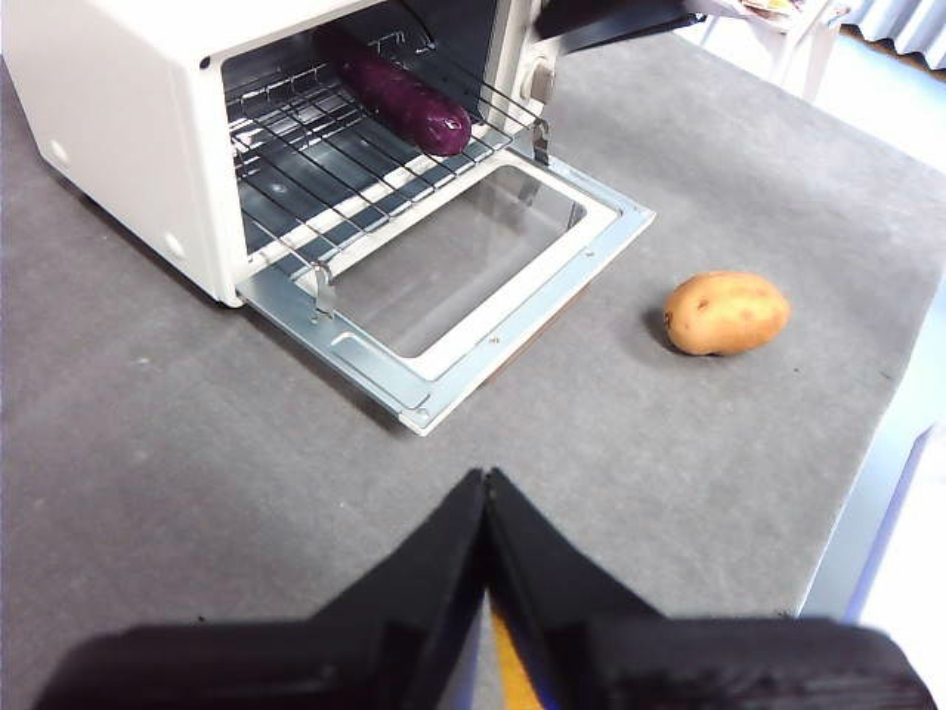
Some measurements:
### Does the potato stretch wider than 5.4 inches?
No.

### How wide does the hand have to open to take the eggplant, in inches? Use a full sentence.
The eggplant measures 1.7 inches across.

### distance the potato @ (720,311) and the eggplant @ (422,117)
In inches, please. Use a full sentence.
The distance separating the potato @ (720,311) and the eggplant @ (422,117) is roughly 10.5 inches.

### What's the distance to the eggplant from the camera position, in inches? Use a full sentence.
The distance from the camera to the eggplant comes out to 20.4 inches.

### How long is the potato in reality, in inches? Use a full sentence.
The longest measurement of the potato is around 3.6 inches.

